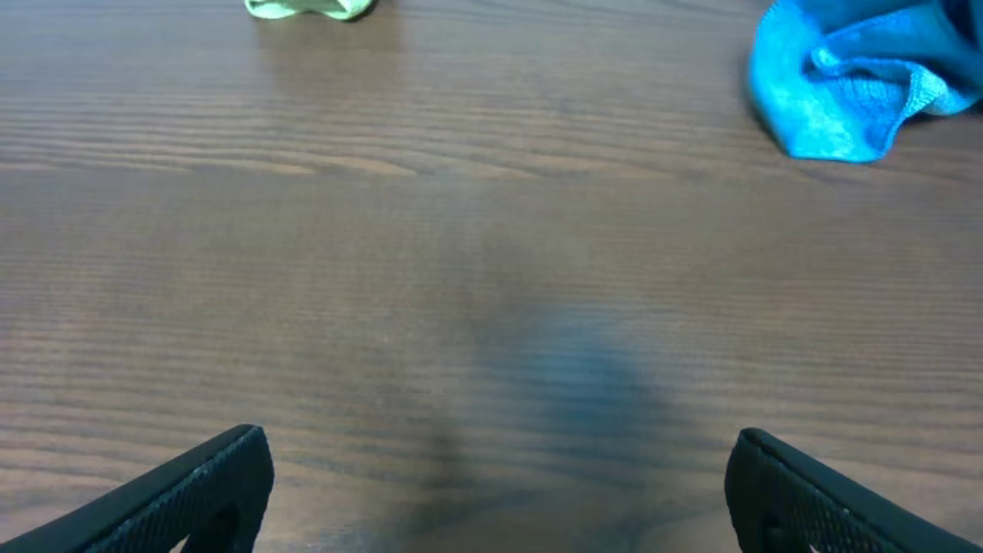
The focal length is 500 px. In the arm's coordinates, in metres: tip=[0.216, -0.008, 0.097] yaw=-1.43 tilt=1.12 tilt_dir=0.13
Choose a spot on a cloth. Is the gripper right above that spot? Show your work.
Cloth: at (862, 62)
Where the gripper would land: below the picture
Error right in the picture ≈ 0.233 m
Error up in the picture ≈ 0.272 m
Picture right, in the arm's axes = (cos(yaw), sin(yaw)) = (cos(-1.43), sin(-1.43)) = (0.140, -0.990)
Picture up, in the arm's axes = (-sin(yaw), cos(yaw)) = (0.990, 0.140)
Move = error right × picture right + error up × picture up = 0.233 × (0.140, -0.990) + 0.272 × (0.990, 0.140) = (0.302, -0.193) m
New position = tip + move = (0.216, -0.008) + (0.302, -0.193) = (0.518, -0.201) m
Length of the move = √(0.302² + (-0.193)²) = 0.358 m
Lined up (within 0.02 m)? 0.358 ≥ 0.02, so no
